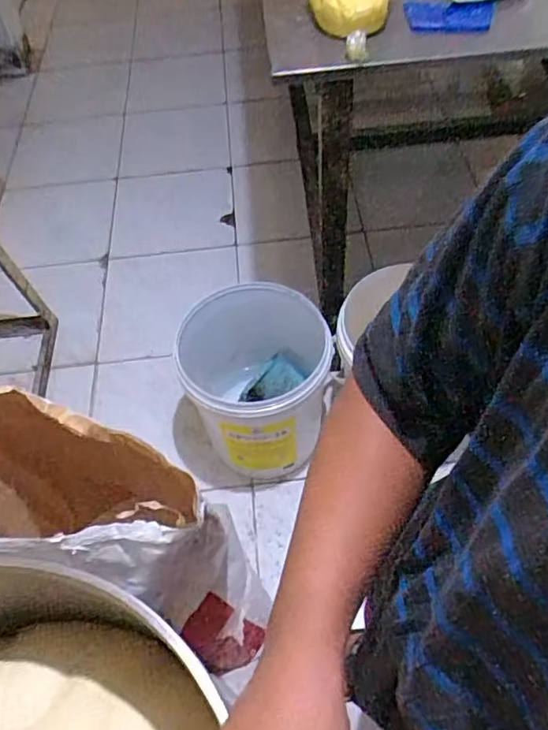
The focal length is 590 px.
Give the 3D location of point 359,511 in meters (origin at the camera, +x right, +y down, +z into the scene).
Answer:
(0.049, 0.083, 0.338)

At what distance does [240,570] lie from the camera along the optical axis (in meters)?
1.099

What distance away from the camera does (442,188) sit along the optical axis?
1207mm

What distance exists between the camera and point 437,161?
116.5 centimetres

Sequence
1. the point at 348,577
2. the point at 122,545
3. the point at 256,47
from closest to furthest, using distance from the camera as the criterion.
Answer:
1. the point at 348,577
2. the point at 122,545
3. the point at 256,47

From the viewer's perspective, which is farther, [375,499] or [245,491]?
[245,491]

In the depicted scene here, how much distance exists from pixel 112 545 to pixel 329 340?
78.6cm

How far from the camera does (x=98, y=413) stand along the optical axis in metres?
1.638

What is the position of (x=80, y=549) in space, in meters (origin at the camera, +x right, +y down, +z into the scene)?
(-0.204, 0.195, 0.635)

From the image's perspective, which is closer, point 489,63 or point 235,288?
point 489,63

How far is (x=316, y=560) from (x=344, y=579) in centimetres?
1.9

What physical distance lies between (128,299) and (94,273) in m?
0.155

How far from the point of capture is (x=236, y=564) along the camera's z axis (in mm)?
1094

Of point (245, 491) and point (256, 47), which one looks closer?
point (245, 491)

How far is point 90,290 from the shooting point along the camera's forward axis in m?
1.976

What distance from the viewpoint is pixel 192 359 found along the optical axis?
139.9 cm

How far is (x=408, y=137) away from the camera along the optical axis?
3.614ft

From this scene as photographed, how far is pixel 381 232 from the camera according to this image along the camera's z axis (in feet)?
4.064

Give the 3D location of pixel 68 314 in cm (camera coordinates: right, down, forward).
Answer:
(-67.8, -16.9, 197.8)

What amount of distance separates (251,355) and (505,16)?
88.0 cm

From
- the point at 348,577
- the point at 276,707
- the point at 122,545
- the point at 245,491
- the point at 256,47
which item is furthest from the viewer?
the point at 256,47

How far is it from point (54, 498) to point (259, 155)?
1469 mm

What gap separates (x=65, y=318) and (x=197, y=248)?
0.494 m
